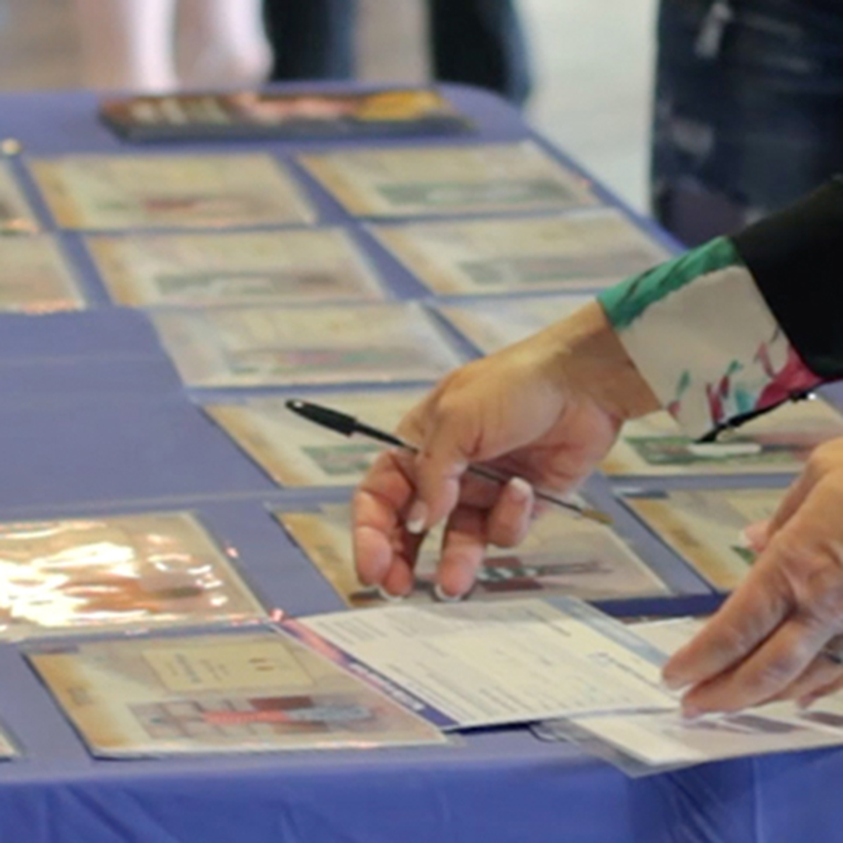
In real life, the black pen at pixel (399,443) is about 0.16 meters long.
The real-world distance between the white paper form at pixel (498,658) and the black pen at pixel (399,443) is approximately 0.18 meters.
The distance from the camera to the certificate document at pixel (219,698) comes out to 1.43 meters.
